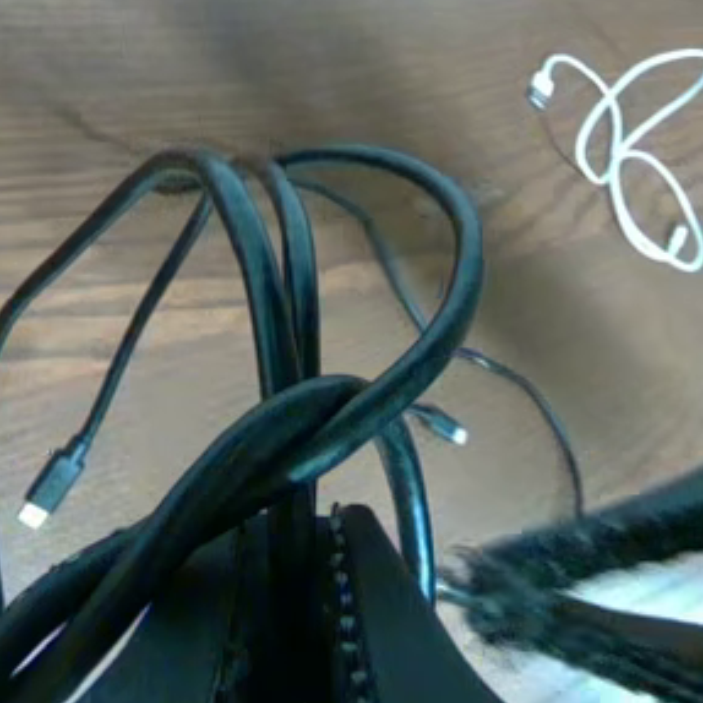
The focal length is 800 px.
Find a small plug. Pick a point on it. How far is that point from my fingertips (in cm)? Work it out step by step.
Where the fingertips would meet: at (283, 552), depth ≈ 9.5 cm
Small plug: at (67, 464), depth ≈ 32.8 cm
Forward = object depth - fingertip depth = 32.8 - 9.5 = 23.3 cm
Right of the fingertips ≈ -9.2 cm
Down from the fingertips ≈ 4.6 cm
Straight-line distance = √(forward² + right² + down²) = √(23.3² + (-9.2)² + 4.6²) = 25.5 cm
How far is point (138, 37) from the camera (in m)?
0.40
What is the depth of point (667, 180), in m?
0.65
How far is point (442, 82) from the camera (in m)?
0.52
